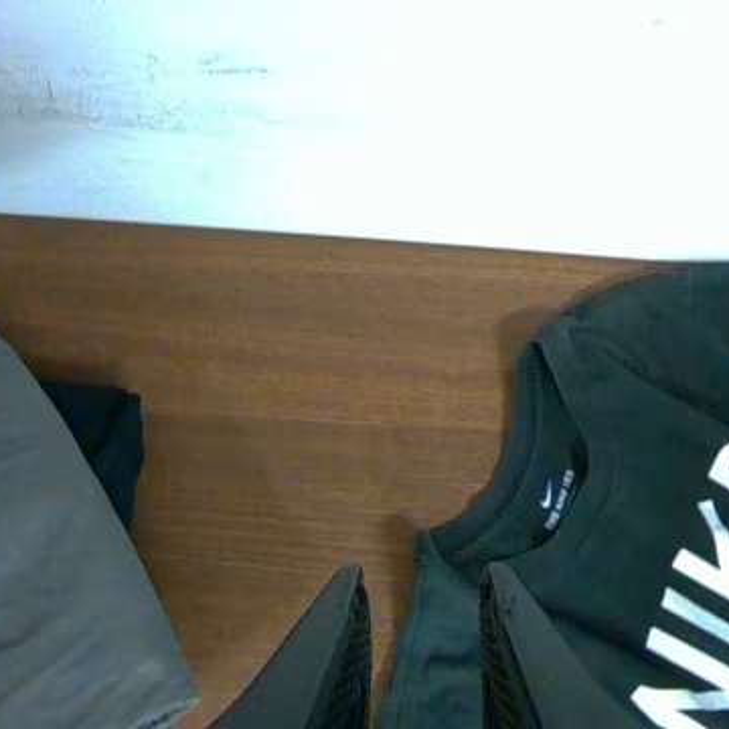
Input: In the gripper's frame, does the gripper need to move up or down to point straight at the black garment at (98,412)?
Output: down
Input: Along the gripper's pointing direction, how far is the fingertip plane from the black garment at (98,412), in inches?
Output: roughly 11.1 inches
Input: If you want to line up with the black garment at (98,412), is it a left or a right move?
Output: left
